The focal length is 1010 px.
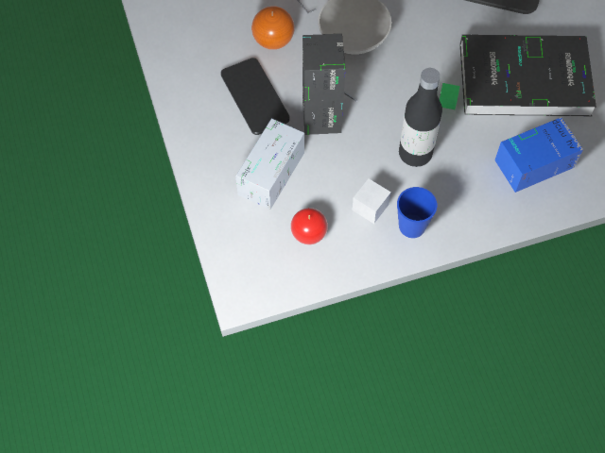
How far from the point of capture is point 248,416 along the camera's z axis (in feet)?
7.602

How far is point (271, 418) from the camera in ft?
7.595

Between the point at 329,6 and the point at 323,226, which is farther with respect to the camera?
the point at 329,6

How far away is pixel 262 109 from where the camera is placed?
1.798 m

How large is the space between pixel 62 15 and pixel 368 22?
1.260 metres

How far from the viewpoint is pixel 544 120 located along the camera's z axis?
179.6cm

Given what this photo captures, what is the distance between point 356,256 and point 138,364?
890 mm

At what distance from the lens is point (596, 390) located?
234.5 centimetres

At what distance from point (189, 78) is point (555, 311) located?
3.670 feet

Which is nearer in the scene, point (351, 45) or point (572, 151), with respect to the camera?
point (572, 151)

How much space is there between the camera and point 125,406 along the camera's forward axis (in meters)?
2.328

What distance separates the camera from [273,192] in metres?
1.683

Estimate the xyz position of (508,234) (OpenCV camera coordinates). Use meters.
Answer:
(0.346, 0.014, 1.694)

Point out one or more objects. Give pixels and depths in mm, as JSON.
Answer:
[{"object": "book", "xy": [527, 75], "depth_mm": 1803}, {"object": "cup", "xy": [415, 209], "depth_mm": 1694}]

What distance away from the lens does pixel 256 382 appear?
7.722 ft

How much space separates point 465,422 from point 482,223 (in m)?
0.762

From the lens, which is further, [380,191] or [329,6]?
[329,6]

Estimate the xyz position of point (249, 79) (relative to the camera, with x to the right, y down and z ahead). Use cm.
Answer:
(-9.7, -26.7, 182.6)
